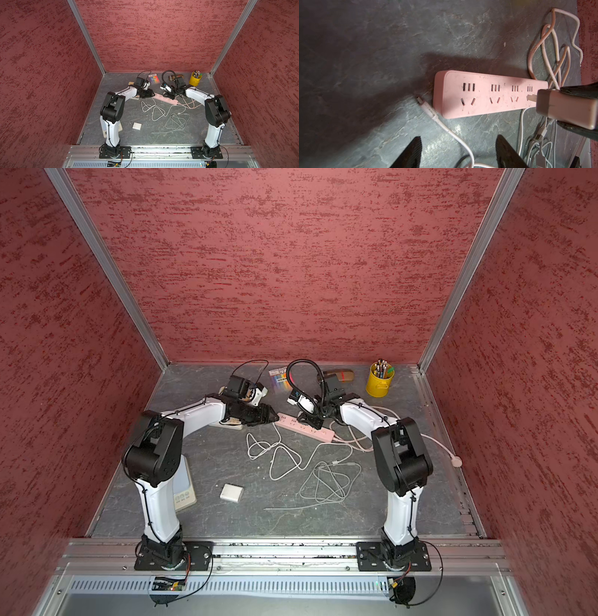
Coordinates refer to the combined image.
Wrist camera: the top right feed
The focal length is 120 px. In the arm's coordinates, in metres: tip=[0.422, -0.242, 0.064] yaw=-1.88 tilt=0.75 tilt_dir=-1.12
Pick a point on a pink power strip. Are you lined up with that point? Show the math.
Pink power strip: at (483, 96)
Going straight down, the gripper lands at: (437, 124)
Error right in the picture ~ 0.048 m
Error up in the picture ~ 0.026 m
Picture right, in the arm's axes = (cos(yaw), sin(yaw)) = (cos(-1.88), sin(-1.88)) = (-0.304, -0.953)
Picture up, in the arm's axes = (-sin(yaw), cos(yaw)) = (0.953, -0.304)
Move = error right * picture right + error up * picture up = 0.048 * (-0.304, -0.953) + 0.026 * (0.953, -0.304) = (0.010, -0.054) m
Goal = tip + move = (0.422, -0.242) + (0.010, -0.054) = (0.432, -0.296) m
Length of the move = sqrt(0.010**2 + (-0.054)**2) = 0.055 m
Lined up (within 0.02 m)? 0.055 >= 0.02, so no
